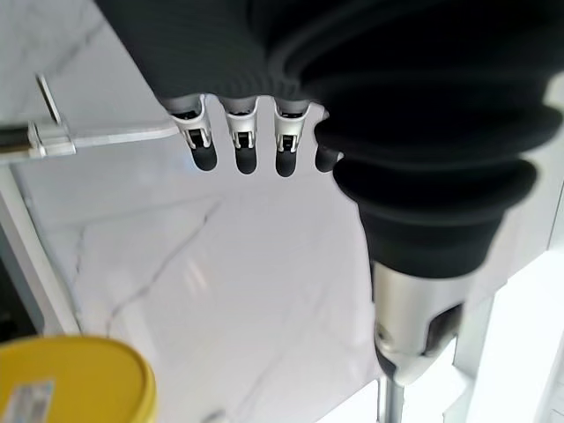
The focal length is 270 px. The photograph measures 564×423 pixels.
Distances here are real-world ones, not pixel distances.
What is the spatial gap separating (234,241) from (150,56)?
0.57m

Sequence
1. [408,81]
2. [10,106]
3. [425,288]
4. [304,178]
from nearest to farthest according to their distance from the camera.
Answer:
[408,81], [425,288], [10,106], [304,178]

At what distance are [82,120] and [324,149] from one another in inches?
18.53

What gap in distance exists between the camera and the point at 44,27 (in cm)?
38.7

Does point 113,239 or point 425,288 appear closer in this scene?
point 425,288

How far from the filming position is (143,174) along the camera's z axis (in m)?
0.50

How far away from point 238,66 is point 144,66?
0.087 ft

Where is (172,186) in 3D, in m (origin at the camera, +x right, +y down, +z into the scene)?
(-0.222, -0.074, 0.531)

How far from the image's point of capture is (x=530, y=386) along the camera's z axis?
6.107ft

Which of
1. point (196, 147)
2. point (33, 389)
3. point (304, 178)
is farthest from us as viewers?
point (304, 178)

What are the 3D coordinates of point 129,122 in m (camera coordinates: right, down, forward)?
(-0.268, -0.176, 0.470)

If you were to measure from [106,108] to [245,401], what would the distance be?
2.558ft

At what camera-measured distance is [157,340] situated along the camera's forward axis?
0.59 meters

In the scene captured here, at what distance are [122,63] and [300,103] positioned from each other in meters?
0.48

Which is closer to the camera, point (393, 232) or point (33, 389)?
point (393, 232)

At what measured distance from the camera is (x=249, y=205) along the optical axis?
0.63 meters

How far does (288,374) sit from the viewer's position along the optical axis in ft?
2.73

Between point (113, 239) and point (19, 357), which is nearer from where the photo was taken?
point (19, 357)

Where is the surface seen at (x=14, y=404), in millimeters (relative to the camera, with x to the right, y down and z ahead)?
(-208, 139, 202)

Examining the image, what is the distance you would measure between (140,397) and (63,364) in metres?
0.08

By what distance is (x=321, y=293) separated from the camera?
2.689 feet

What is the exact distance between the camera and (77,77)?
0.42 meters

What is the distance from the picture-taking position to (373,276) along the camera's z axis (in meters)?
0.08
